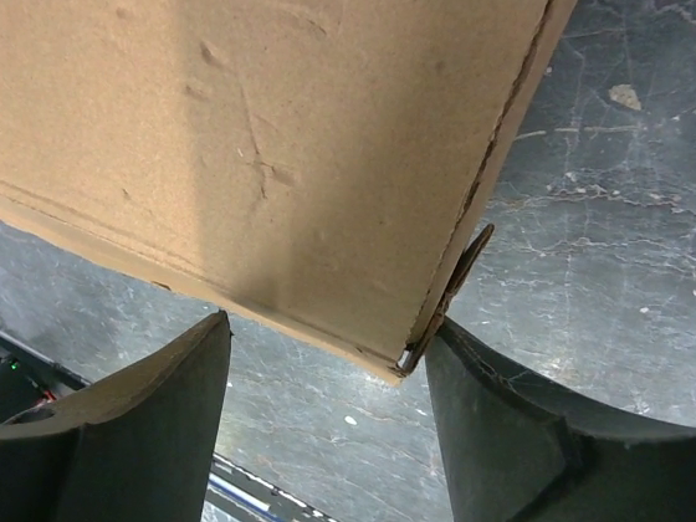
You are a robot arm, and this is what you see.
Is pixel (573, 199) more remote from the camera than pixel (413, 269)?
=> yes
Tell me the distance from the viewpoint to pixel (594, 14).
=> approximately 13 centimeters
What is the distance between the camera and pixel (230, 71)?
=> approximately 11 centimeters
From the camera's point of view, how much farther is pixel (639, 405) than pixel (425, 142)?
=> approximately 9 centimeters
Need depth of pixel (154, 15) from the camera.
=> approximately 11 centimeters
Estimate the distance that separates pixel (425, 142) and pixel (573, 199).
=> approximately 8 centimeters
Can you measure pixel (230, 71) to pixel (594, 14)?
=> approximately 10 centimeters
